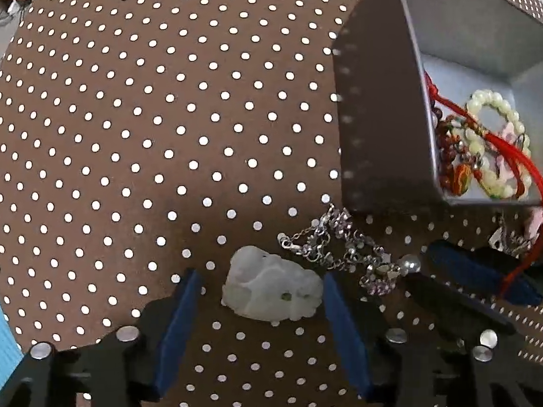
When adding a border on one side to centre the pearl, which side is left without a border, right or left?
left

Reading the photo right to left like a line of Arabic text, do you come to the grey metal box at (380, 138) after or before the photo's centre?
before

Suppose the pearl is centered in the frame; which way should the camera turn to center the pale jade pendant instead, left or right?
left

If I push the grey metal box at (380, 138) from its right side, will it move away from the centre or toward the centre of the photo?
toward the centre

